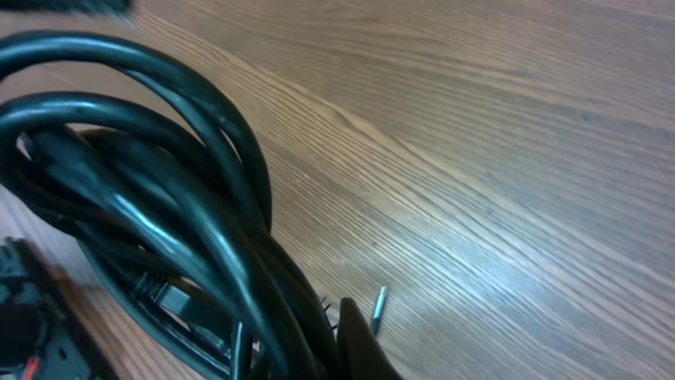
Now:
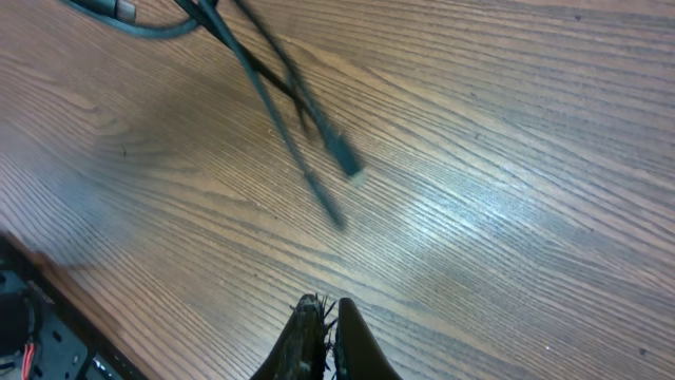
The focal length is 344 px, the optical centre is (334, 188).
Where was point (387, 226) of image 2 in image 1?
[398, 285]
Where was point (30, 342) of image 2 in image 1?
[34, 356]
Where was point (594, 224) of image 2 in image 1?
[596, 309]
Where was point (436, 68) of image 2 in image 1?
[456, 145]
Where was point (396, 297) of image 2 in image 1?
[400, 356]
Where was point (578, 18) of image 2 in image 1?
[586, 119]
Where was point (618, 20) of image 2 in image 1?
[622, 126]
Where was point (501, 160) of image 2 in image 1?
[511, 237]
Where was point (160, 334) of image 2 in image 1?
[163, 364]
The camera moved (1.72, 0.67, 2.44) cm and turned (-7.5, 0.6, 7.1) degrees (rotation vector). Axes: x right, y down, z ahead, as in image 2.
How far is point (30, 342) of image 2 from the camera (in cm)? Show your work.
In image 1: (34, 356)
Lens distortion: small
With the camera's turn undone = (34, 356) rotated by (7.5, -0.6, -7.1) degrees = (65, 338)
Disparity in x = 65 − 30 = 35 px
Pixels from centre = 65 − 334 = -269 px
Depth = (focal length × move right − pixels from centre × move ahead) / disparity = (344 × 1.72 − (-269) × 2.44) / 35 = (591.68 − (-656.36)) / 35 = 1248.04 / 35 = 35.7 cm
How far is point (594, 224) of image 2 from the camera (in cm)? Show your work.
In image 1: (596, 309)
Lens distortion: small
With the camera's turn undone = (596, 309) rotated by (7.5, -0.6, -7.1) degrees = (592, 228)
Disparity in y = 228 − 224 = 4 px, too small to triangulate
Depth by eye ≈ 24.3 cm
